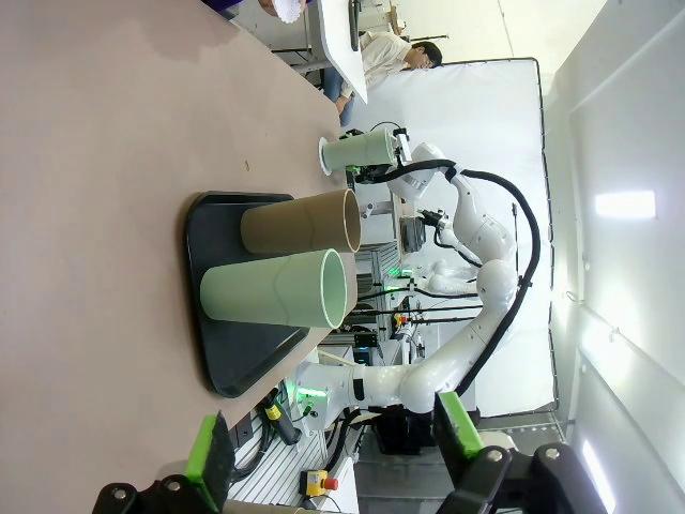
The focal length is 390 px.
In this image, which is closer: the surface at (484, 46) or the surface at (639, 125)?
surface at (639, 125)
Estimate the distance that separates the surface at (639, 125) and the surface at (112, 40). (Unit: m) Round it. Leave out the unit.
3.3
Camera-to-surface at (112, 40) range? (Unit: m) Round it. Leave out the unit.
0.3
